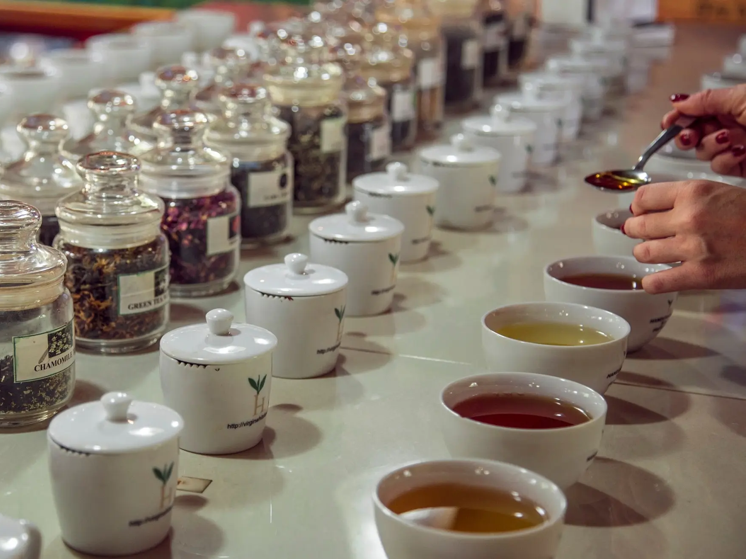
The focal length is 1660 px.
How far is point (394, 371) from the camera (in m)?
1.01
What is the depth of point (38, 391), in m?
0.90
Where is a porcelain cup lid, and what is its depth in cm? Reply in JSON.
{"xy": [114, 426], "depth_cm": 77.2}
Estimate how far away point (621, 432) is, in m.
0.92
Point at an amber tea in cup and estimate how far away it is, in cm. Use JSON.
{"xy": [467, 507], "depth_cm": 76.3}
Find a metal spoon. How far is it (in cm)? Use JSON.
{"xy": [636, 171], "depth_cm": 125.0}
